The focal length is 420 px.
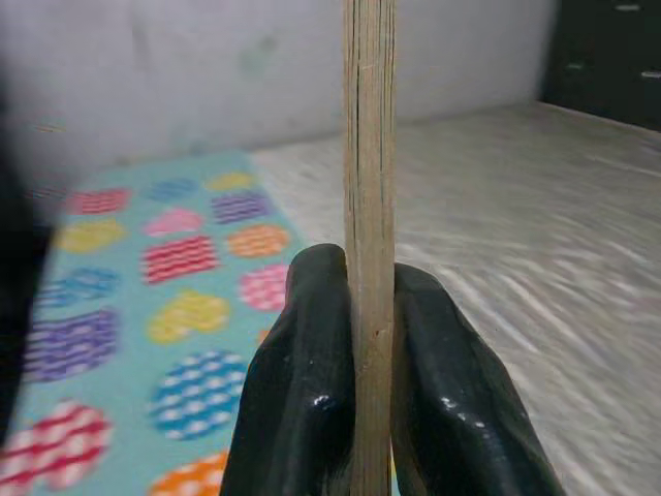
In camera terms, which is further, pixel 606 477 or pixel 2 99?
pixel 2 99

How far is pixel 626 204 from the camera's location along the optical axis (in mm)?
923

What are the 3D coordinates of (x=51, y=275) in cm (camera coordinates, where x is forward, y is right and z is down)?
(75.9, -51.6, 5.0)

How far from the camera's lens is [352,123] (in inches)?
3.07

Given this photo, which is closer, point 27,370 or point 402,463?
point 402,463

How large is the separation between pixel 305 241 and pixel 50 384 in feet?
1.550

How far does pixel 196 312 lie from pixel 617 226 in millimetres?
822

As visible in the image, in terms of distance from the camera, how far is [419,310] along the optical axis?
2.79 inches

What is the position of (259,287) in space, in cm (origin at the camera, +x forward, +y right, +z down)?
(72.0, -12.9, 6.8)

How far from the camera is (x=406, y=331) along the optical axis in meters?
0.069

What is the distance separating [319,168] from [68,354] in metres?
0.764

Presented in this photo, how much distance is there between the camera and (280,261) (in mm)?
785

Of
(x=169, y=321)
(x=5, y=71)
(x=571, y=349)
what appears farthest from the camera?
(x=5, y=71)

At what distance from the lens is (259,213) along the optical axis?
944mm

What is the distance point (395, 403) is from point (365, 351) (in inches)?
0.40

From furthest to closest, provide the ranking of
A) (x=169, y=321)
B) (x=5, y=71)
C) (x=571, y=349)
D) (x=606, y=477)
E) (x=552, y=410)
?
1. (x=5, y=71)
2. (x=169, y=321)
3. (x=571, y=349)
4. (x=552, y=410)
5. (x=606, y=477)

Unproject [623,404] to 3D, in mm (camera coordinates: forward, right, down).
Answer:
(498, 343, 186)

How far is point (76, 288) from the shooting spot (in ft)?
2.388

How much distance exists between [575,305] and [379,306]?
685 mm

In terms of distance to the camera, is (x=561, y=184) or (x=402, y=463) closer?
(x=402, y=463)

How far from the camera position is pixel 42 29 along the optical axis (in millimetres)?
997

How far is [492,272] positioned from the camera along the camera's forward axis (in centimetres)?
73.0

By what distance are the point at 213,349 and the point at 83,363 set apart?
7.13 inches
